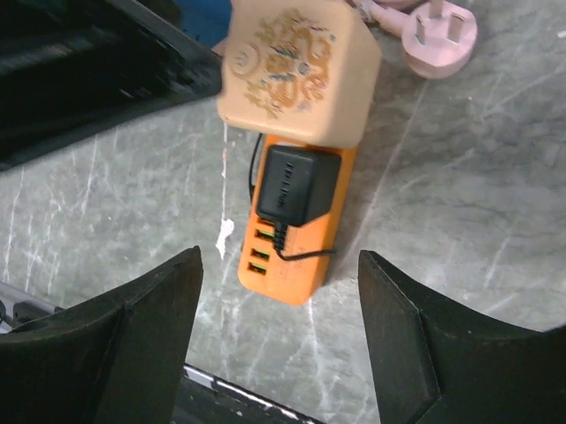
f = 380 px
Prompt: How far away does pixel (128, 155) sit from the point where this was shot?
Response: 36.4 cm

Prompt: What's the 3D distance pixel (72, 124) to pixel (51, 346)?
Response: 7.0 cm

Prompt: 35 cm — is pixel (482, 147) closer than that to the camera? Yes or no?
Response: Yes

